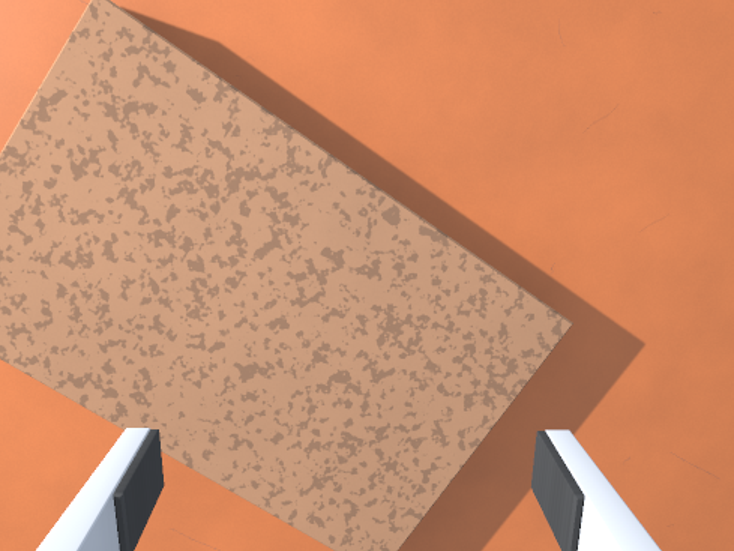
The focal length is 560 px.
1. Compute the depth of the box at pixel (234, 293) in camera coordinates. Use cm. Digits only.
20.5
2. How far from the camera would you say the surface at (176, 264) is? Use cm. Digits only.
20.0
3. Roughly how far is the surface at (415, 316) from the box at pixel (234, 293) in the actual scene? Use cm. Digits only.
6.8
